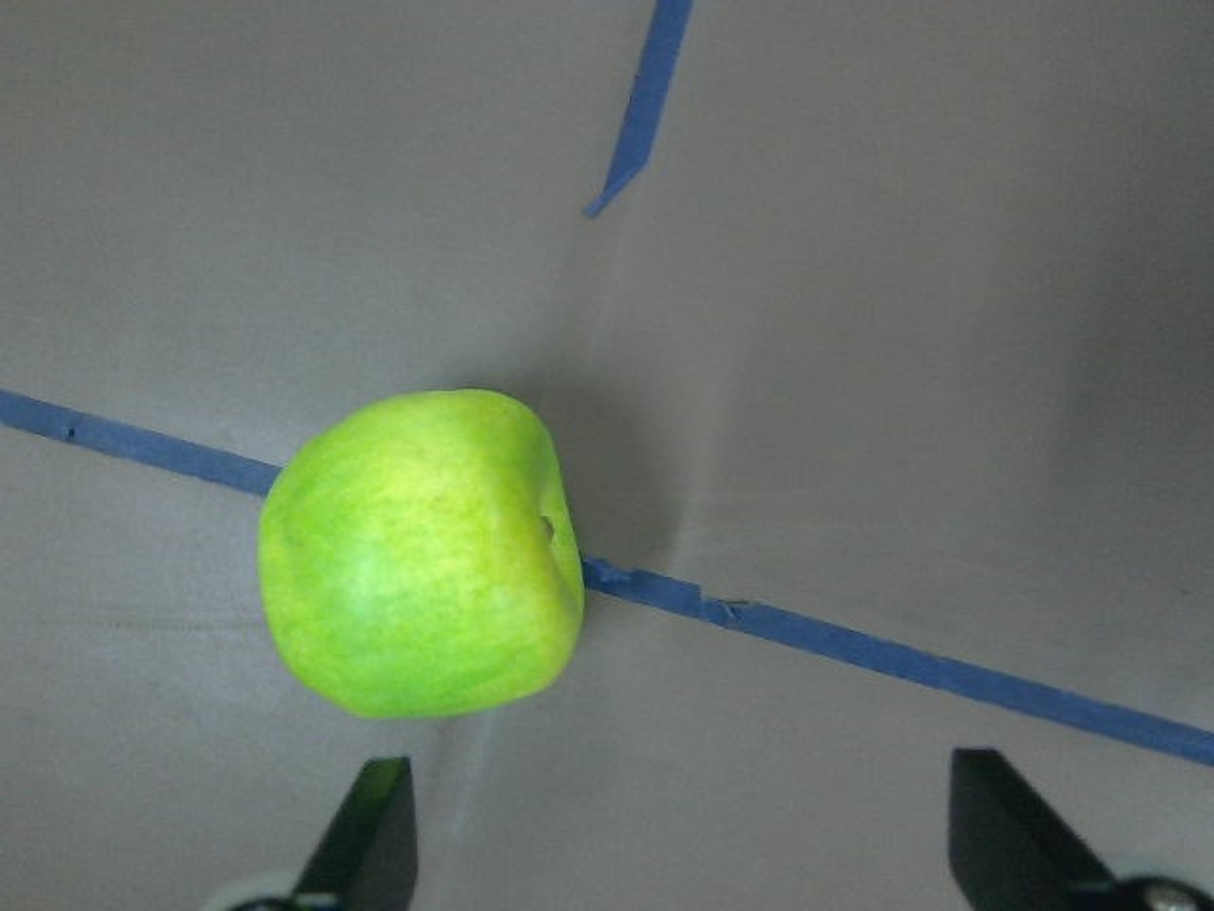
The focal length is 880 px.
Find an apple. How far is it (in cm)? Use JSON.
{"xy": [420, 564], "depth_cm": 18.3}
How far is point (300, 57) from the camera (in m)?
0.249
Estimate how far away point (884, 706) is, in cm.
26.0
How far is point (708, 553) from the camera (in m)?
0.258
